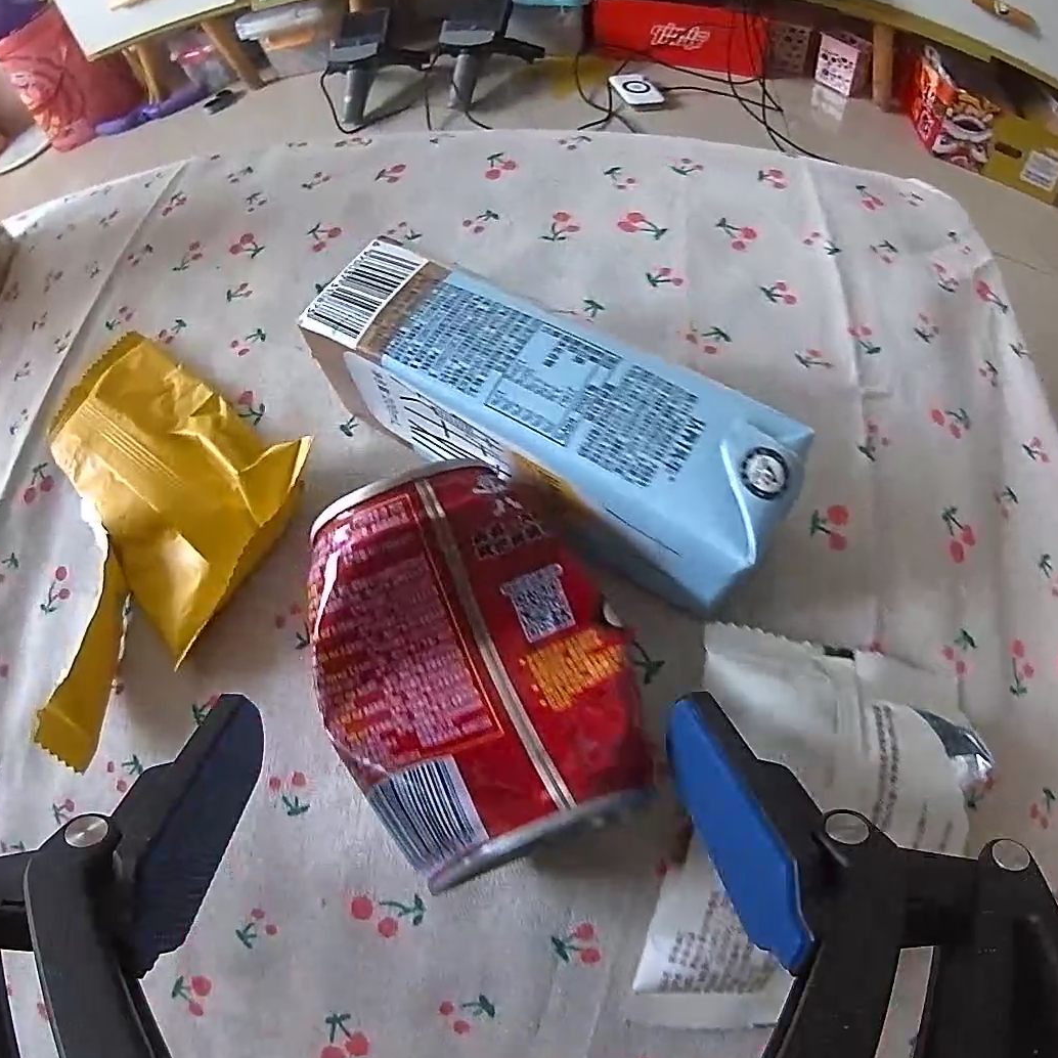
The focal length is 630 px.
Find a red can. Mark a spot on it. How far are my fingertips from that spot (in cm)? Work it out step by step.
Where the fingertips would meet: at (472, 711), depth ≈ 12.9 cm
Red can: at (474, 677), depth ≈ 11.9 cm
Forward = object depth - fingertip depth = 11.9 - 12.9 = -1.0 cm
Right of the fingertips ≈ 0.0 cm
Down from the fingertips ≈ -1.0 cm
Total distance = √(forward² + right² + down²) = √((-1.0)² + 0.0² + (-1.0)²) = 1.4 cm
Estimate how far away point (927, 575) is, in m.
0.141
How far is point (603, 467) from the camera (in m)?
0.117
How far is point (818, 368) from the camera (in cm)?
16.8
